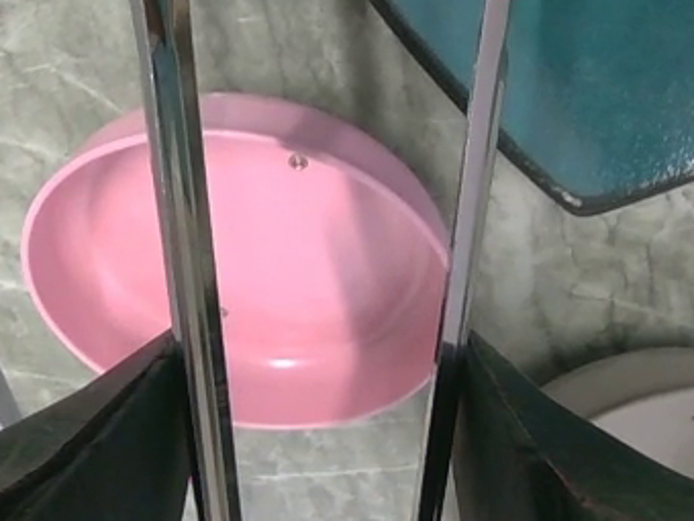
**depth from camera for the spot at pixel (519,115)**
About 18.4 cm

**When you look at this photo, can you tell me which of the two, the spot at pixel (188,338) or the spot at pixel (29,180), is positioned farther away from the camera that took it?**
The spot at pixel (29,180)

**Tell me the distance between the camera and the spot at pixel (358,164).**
About 17.4 cm

